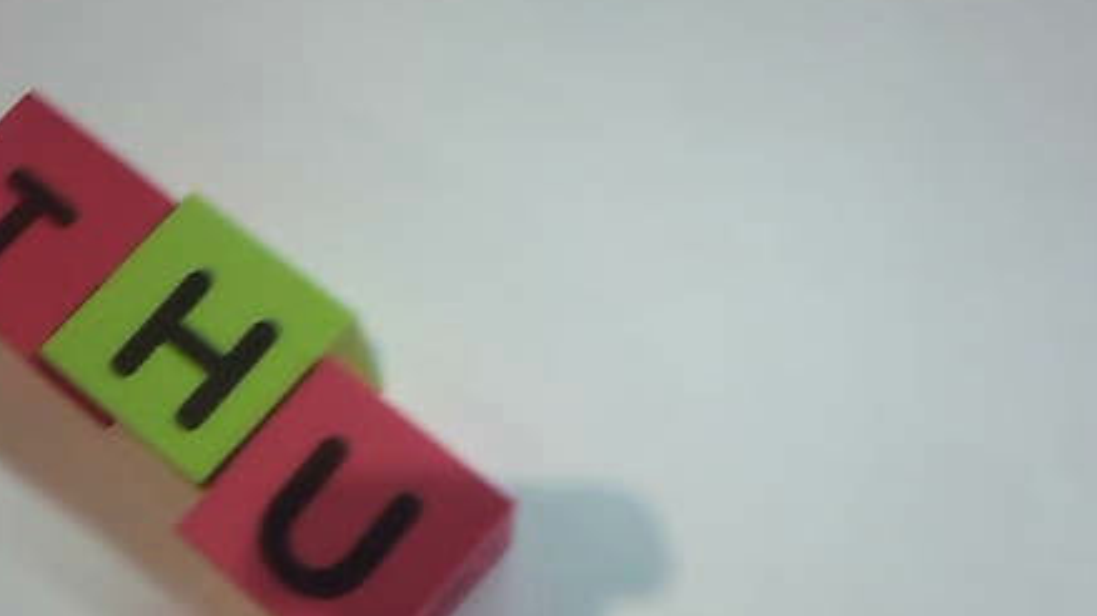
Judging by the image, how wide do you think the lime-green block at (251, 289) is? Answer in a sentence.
The lime-green block at (251, 289) is approximately 4.9 cm in width.
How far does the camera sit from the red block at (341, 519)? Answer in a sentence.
In camera coordinates, the red block at (341, 519) has a depth of 23.0 cm.
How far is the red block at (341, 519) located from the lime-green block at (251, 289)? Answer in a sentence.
The lime-green block at (251, 289) lies at a distance from the red block at (341, 519) of about 5.7 cm.
